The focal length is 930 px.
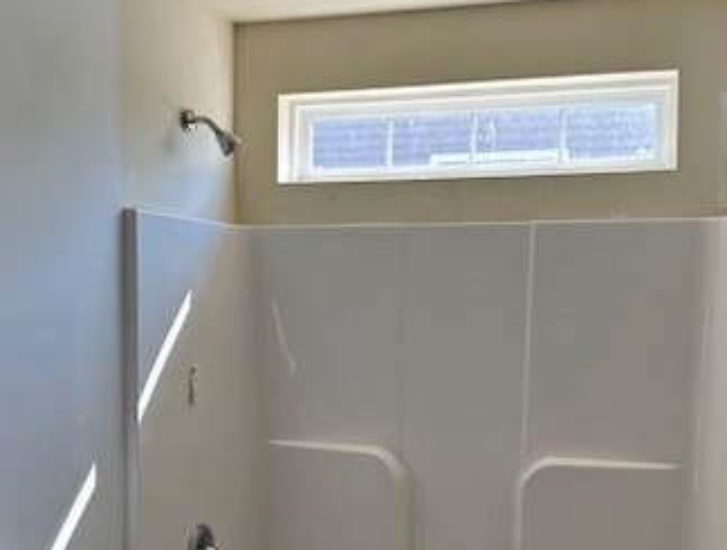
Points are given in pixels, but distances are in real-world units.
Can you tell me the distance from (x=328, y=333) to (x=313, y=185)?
421 mm

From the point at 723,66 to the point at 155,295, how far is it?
4.89 ft

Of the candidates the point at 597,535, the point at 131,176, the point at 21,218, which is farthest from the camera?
the point at 597,535

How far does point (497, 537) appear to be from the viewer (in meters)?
2.46

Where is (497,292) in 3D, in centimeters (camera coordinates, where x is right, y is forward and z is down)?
(35, 245, 5)

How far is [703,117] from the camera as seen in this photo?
2403mm

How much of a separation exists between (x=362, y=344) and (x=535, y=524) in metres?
0.66

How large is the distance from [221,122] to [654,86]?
1131 mm

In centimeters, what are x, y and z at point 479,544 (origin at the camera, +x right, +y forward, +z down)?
(31, 247, 72)

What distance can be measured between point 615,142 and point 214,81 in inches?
41.7

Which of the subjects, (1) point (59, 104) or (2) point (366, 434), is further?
(2) point (366, 434)

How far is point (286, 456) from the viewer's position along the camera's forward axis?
101 inches

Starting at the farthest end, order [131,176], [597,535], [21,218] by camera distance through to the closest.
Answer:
[597,535], [131,176], [21,218]

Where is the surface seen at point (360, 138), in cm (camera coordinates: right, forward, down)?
(-1, 263, -38)

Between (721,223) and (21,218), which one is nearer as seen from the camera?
(21,218)

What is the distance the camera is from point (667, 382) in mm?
2371

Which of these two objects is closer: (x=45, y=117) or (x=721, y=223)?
(x=45, y=117)

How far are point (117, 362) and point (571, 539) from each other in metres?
1.25

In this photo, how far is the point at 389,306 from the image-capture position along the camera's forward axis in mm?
2514

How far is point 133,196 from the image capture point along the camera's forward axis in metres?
2.03

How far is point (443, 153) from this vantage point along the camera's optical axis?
256 cm

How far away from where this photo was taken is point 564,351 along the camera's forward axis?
7.96ft

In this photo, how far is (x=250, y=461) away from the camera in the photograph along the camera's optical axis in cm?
256
